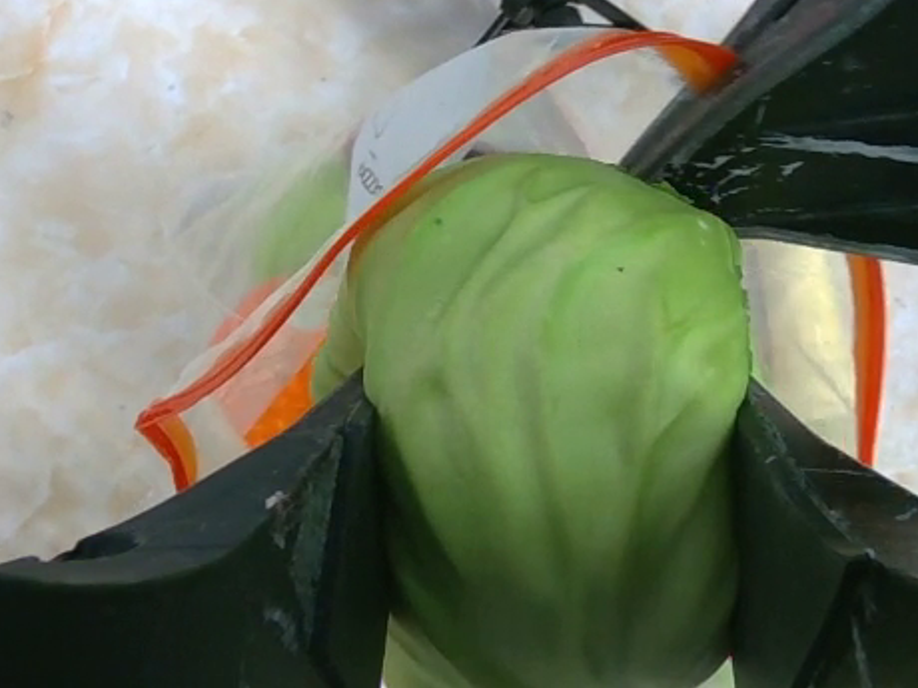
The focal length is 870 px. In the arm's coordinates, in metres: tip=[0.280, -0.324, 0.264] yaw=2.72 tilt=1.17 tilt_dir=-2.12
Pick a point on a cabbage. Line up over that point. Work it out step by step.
Cabbage: at (557, 340)
Going straight down, the gripper lands at: (556, 389)
Error right in the image: about -0.011 m
Error up in the image: about 0.000 m
Image right, in the arm's axes = (cos(yaw), sin(yaw)) = (cos(2.72), sin(2.72)) = (-0.912, 0.409)
Image up, in the arm's axes = (-sin(yaw), cos(yaw)) = (-0.409, -0.912)
Move = error right * image right + error up * image up = -0.011 * (-0.912, 0.409) + 0.000 * (-0.409, -0.912) = (0.010, -0.004) m
Goal = tip + move = (0.280, -0.324) + (0.010, -0.004) = (0.290, -0.328) m
Distance to move = sqrt(0.010^2 + (-0.004)^2) = 0.011 m
Lined up before moving (within 0.02 m)? 0.011 < 0.02, so yes
